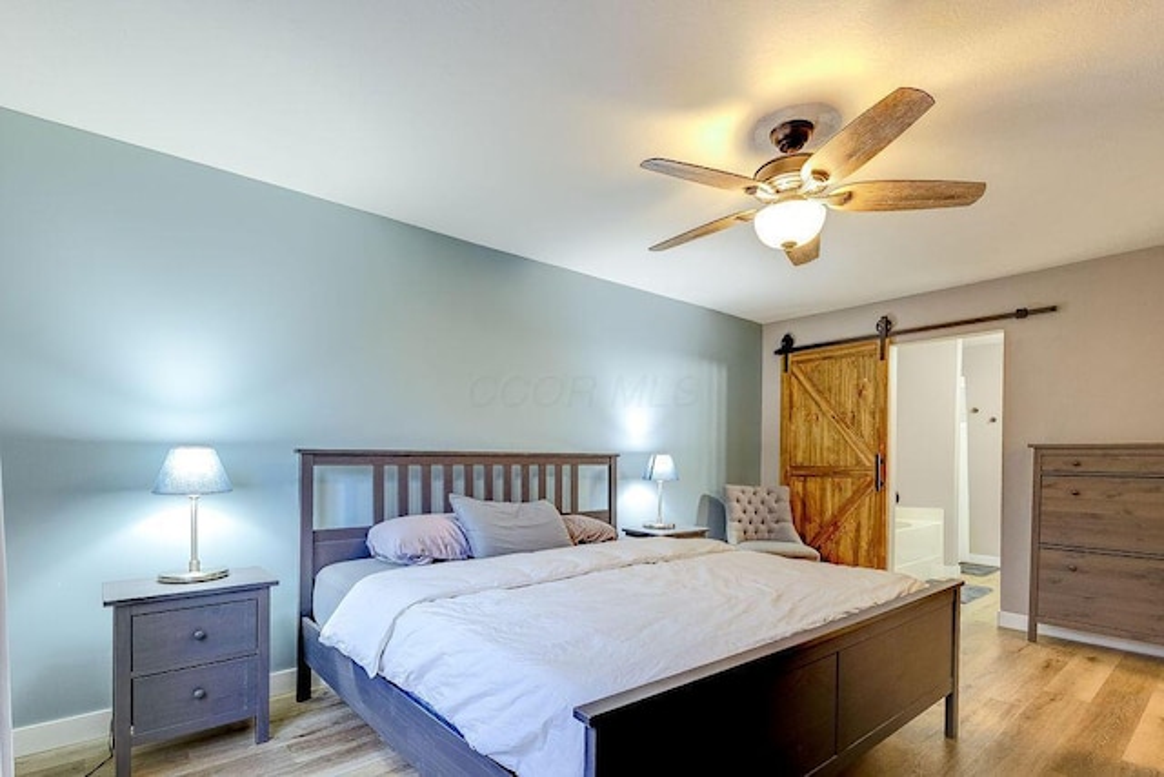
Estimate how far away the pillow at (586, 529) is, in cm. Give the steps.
Opposite edges: (568, 533), (616, 529)
Real size ≈ 30.0 cm
Size in pixels = √((616 − 568)² + (533 − 529)²) = 48 px
Focal length ≈ 610 px
Depth = focal length × real size / size in pixels = 610 × 30.0 / 48 = 381.2 cm
